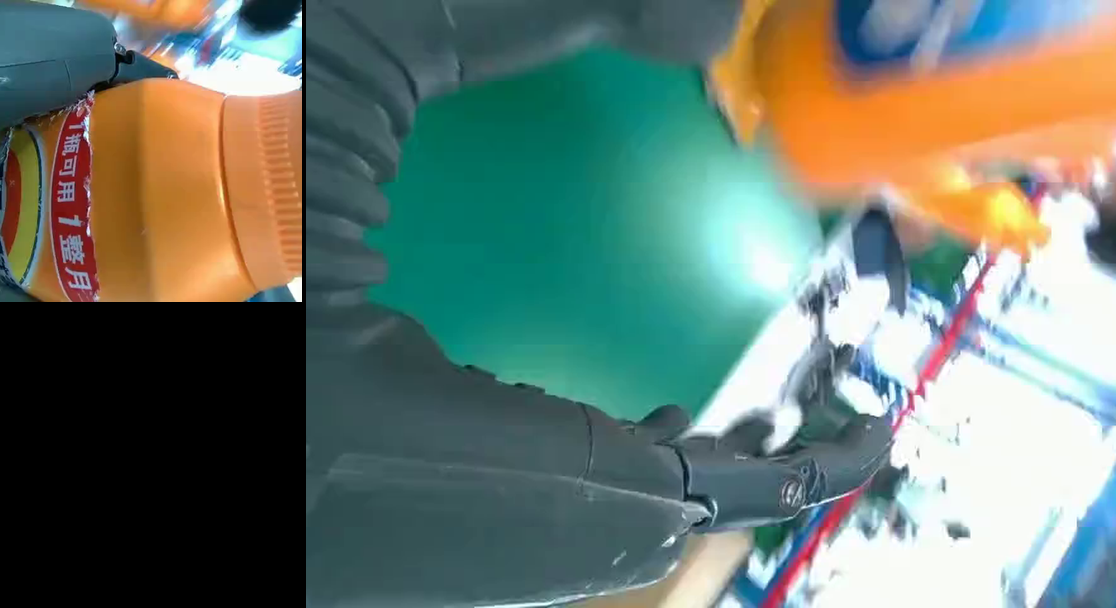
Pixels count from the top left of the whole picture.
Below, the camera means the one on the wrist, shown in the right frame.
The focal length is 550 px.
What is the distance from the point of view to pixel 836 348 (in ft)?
3.829

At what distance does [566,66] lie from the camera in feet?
1.114

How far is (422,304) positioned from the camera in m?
0.349

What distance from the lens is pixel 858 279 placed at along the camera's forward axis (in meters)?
1.058

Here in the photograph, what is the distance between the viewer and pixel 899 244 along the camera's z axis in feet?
3.022

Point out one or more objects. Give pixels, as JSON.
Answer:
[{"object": "bottle", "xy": [1006, 88]}]

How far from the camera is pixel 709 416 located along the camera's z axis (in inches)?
32.35
